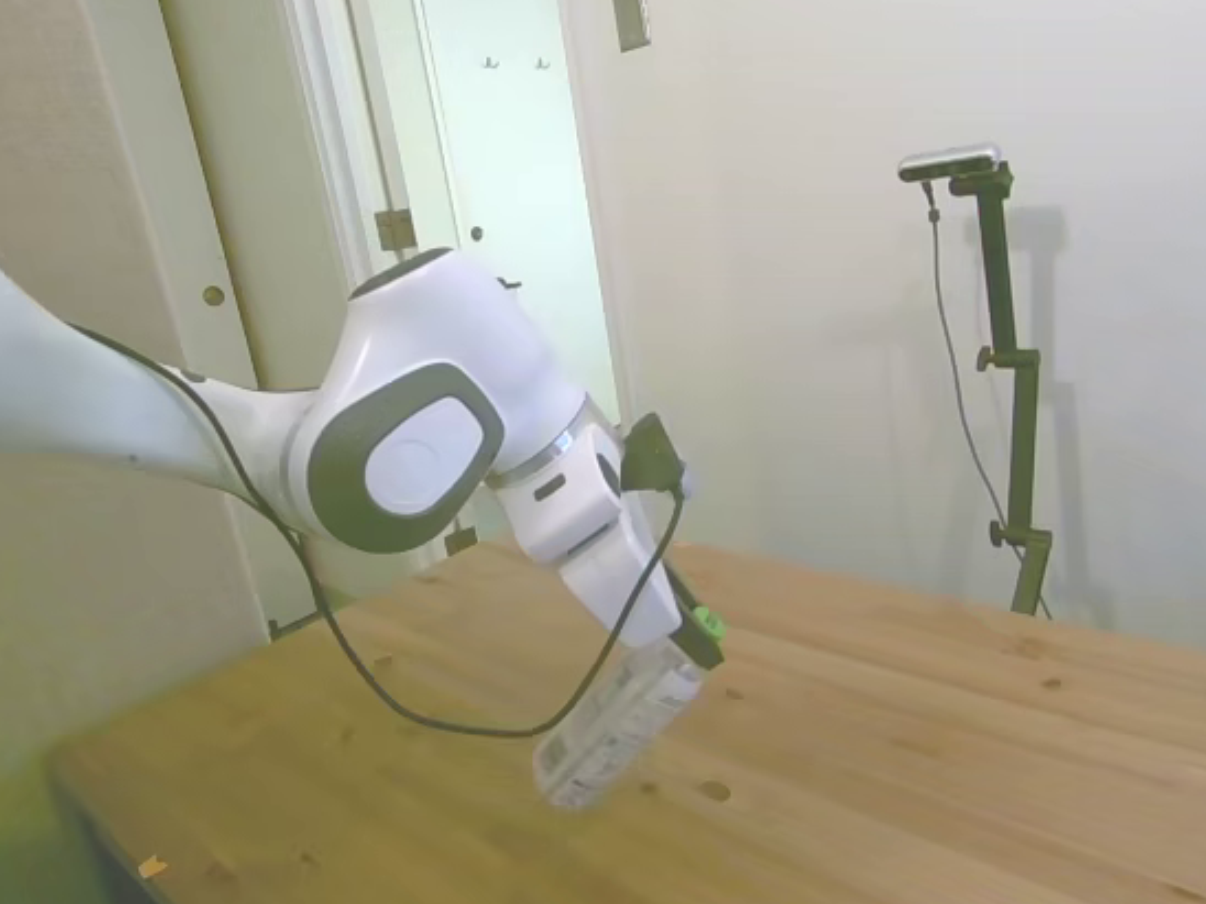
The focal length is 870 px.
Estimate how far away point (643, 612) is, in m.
0.506
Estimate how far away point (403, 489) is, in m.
0.452
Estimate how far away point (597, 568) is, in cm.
49.7
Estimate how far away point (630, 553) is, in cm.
49.6
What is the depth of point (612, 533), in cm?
49.8
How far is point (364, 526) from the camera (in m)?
0.448
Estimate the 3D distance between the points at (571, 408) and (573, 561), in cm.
9.4
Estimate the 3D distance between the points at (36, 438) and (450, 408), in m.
0.202
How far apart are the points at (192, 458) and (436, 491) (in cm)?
15.8
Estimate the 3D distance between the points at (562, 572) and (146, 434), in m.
0.244
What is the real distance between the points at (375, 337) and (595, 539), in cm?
16.6
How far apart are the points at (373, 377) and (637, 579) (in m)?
0.184
